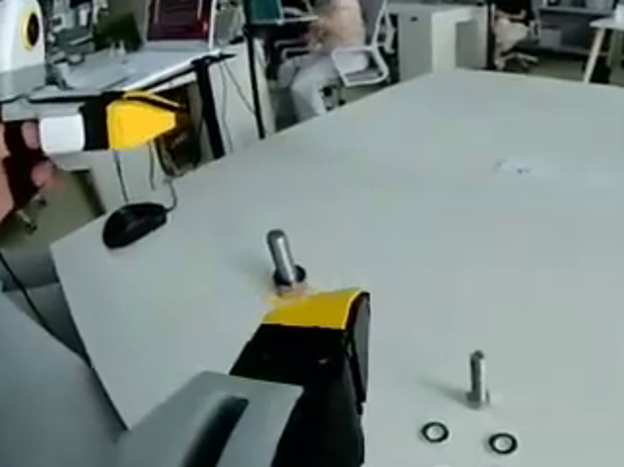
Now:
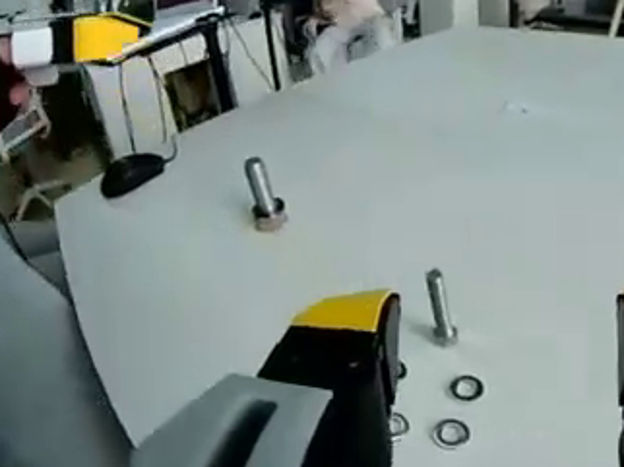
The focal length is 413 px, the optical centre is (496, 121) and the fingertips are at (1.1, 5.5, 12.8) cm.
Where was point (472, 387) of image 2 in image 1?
[507, 442]
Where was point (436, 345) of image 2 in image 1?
[471, 408]
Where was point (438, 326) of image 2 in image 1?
[473, 392]
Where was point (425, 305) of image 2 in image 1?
[464, 377]
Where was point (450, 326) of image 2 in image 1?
[484, 392]
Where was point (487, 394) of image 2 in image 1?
[521, 447]
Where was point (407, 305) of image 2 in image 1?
[443, 375]
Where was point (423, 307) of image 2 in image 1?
[461, 378]
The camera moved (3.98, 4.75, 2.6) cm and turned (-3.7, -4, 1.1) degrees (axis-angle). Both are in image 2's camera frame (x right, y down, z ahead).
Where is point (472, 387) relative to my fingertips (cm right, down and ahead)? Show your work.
Same point in image 1: (507, 442)
Lens distortion: too large to triangulate
Depth by eye ≈ 19.5 cm
Right of the camera ≈ -1.3 cm
Down from the camera ≈ 14.8 cm
From the fingertips = (right, down, depth) - fingertips = (-1.3, 14.8, 19.5) - (1.1, 5.5, 12.8) = (-2.4, 9.3, 6.7) cm
Between the fingers? no
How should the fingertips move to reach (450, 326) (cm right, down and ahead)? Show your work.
Same point in image 1: (484, 392)
Lens distortion: large, but it has little effect on this depth
With the camera's turn undone = (484, 392) rotated by (3.7, 4, -1.1) degrees = (518, 355)
Shift in x = 518 - 450 = 68 px
Pixels from centre = 518 - 496 = 22 px
Depth = (focal length * move right - pixels from centre * move ahead) / shift = (413 * 3.98 - 22 * 2.6) / 68 = (1643.74 - 57.2) / 68 = 1586.54 / 68 = 23.3 cm
Right of the camera ≈ -2.8 cm
Down from the camera ≈ 12.8 cm
From the fingertips = (right, down, depth) - fingertips = (-2.8, 12.8, 23.3) - (1.1, 5.5, 12.8) = (-3.9, 7.3, 10.5) cm
Between the fingers? no
